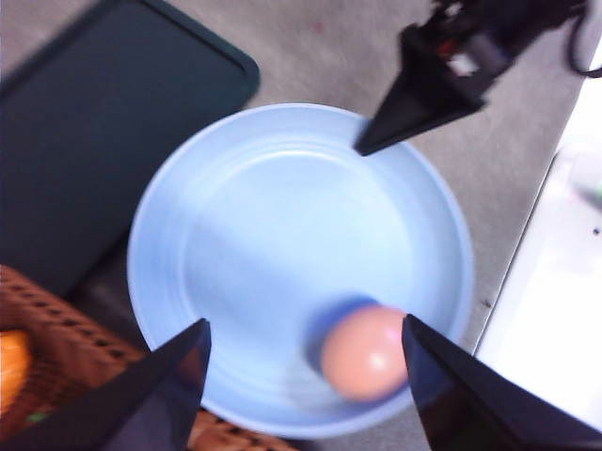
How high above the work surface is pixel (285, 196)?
3.7cm
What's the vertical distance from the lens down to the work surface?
32.1cm
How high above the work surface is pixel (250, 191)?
3.5cm
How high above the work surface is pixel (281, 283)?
3.8cm
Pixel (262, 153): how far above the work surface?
4.5cm
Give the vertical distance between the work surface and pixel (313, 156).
4.6cm
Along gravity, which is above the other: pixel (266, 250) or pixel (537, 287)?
pixel (266, 250)
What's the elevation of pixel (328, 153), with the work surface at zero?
4.8cm
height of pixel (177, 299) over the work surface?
3.2cm
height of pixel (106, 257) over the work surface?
0.0cm
